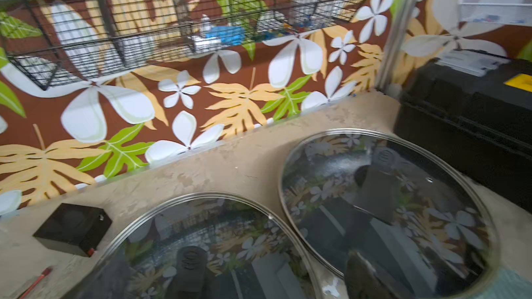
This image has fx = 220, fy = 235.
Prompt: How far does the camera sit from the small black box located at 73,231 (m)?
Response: 0.400 metres

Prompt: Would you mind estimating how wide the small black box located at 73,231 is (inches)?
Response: 4.3 inches

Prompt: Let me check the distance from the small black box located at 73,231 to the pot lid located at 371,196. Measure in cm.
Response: 48.3 centimetres

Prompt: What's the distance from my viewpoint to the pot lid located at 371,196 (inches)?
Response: 10.0 inches

